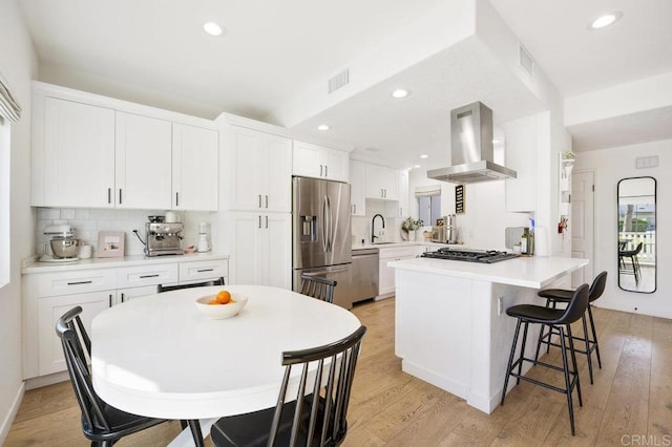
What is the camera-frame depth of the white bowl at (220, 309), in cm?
137.6
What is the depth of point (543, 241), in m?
3.020
